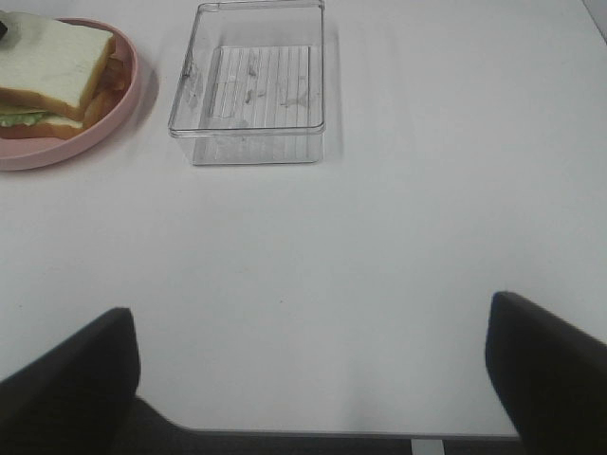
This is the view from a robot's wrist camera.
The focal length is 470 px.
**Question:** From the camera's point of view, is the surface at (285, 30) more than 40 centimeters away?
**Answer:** yes

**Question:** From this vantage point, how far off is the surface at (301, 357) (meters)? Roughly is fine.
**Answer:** 0.33 meters

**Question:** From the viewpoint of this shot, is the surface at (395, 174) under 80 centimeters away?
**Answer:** yes

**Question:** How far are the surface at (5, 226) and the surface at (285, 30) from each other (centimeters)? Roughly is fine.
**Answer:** 34 centimeters

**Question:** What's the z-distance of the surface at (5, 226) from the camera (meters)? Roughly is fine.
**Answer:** 0.41 meters

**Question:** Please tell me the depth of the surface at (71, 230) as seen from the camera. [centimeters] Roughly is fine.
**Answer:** 40 centimeters

